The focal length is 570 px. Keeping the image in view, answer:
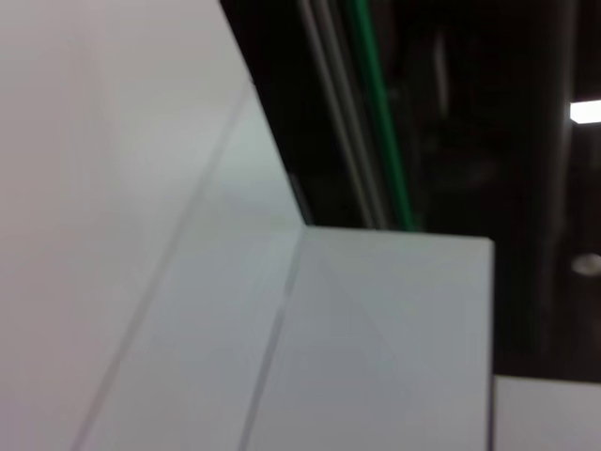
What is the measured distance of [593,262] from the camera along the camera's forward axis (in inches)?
122.19

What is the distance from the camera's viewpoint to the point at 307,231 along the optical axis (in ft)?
3.723

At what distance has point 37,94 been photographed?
1.652 feet

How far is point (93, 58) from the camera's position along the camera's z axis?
22.44 inches

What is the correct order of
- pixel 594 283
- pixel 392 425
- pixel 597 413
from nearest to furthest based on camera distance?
pixel 392 425 < pixel 597 413 < pixel 594 283

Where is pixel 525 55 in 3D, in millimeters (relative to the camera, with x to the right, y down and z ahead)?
(806, -601, 2016)

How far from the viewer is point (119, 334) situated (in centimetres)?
60.2

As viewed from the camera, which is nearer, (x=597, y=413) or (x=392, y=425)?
(x=392, y=425)

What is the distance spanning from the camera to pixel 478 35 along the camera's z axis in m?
2.071

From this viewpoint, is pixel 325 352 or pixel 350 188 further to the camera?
pixel 350 188

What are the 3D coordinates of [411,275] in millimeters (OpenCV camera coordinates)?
(211, 86, 1027)

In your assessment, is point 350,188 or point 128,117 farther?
point 350,188

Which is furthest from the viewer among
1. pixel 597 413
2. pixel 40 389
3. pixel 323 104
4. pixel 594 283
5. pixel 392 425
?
pixel 594 283

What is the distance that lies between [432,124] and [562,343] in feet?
6.411

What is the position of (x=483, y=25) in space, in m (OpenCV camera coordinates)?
(0.667, -0.715, 2.040)

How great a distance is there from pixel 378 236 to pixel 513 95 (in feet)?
4.347

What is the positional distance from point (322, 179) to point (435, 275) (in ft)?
4.271

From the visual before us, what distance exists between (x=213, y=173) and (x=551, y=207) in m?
2.029

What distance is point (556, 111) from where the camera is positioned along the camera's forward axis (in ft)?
6.802

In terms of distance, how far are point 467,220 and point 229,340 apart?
2126 mm

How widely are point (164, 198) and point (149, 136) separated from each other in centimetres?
7.5

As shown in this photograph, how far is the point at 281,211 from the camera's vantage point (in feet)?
3.456

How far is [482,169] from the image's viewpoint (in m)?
2.427
